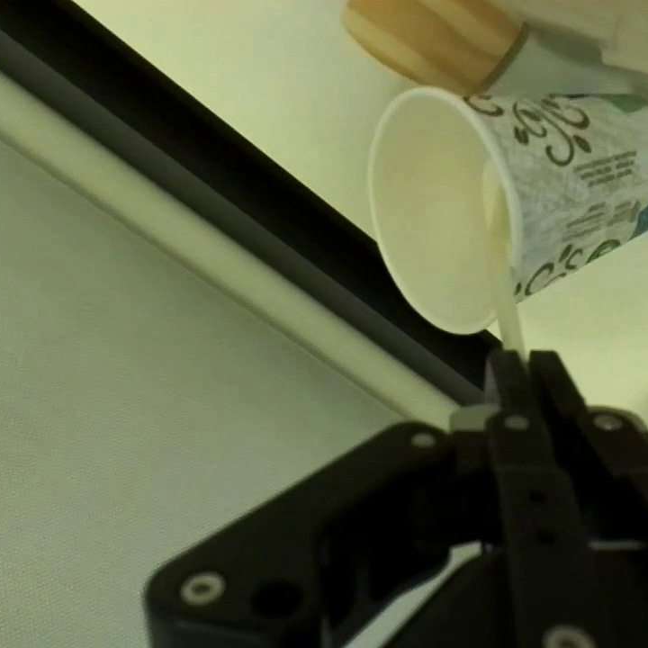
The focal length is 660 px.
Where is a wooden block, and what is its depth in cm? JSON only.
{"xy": [434, 39], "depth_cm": 28.7}
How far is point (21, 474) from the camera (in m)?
0.25
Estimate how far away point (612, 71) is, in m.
0.29
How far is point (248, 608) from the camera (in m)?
0.08
